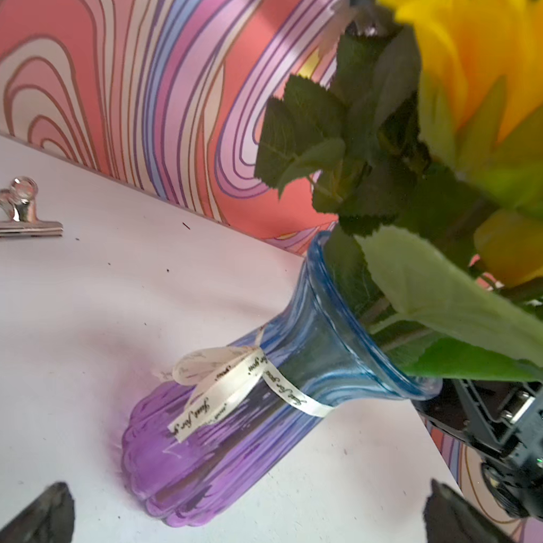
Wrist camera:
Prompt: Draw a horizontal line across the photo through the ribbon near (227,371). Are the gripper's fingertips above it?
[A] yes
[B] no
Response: [B] no

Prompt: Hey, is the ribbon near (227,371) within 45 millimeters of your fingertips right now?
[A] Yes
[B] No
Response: [B] No

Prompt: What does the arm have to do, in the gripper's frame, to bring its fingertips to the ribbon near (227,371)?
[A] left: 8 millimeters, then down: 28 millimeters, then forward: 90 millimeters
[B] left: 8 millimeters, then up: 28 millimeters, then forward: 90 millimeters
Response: [A] left: 8 millimeters, then down: 28 millimeters, then forward: 90 millimeters

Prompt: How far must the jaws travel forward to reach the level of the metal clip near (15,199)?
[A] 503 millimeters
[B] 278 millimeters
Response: [B] 278 millimeters

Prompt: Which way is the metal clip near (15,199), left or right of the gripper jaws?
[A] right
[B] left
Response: [B] left

